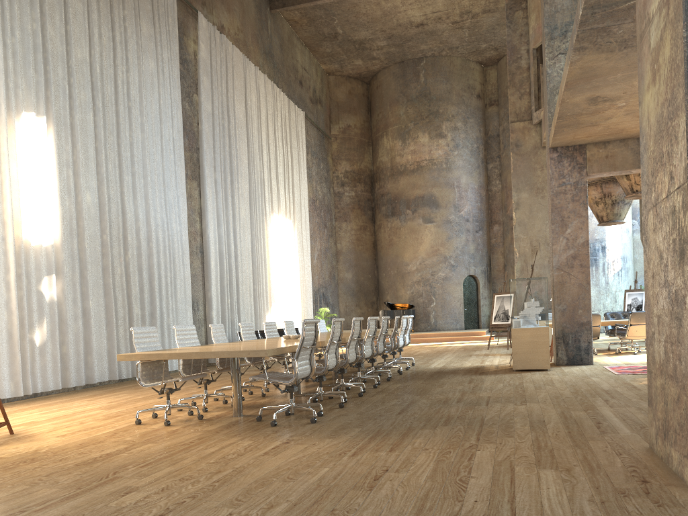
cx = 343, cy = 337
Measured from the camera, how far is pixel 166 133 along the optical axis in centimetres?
1284

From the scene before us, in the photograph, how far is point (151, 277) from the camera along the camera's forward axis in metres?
12.1

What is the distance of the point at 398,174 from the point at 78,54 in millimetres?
16214

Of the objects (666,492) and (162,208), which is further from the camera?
(162,208)

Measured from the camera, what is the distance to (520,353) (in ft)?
32.2

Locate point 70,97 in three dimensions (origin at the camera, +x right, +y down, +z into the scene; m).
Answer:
(-4.67, -4.11, 10.10)

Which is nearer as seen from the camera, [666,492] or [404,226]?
[666,492]

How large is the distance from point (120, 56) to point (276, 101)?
833 cm

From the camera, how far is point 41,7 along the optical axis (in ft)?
31.3

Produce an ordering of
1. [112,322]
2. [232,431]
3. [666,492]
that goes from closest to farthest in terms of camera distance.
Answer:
[666,492] < [232,431] < [112,322]

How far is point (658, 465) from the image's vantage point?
12.1ft

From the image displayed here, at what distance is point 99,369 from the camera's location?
10513 mm

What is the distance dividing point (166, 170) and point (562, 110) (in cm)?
825

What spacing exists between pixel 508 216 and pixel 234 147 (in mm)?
13124

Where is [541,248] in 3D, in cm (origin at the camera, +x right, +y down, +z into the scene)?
(571, -259, 1709)

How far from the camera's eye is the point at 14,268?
8.70m

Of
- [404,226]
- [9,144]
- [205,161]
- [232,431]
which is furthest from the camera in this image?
[404,226]

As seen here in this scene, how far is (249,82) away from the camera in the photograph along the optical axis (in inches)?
672

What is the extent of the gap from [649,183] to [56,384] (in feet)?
29.0

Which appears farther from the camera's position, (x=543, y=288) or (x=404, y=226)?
(x=543, y=288)

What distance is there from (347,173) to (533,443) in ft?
74.9

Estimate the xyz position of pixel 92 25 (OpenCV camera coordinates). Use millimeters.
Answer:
(-4517, -5601, 10600)

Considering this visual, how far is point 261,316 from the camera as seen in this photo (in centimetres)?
1721
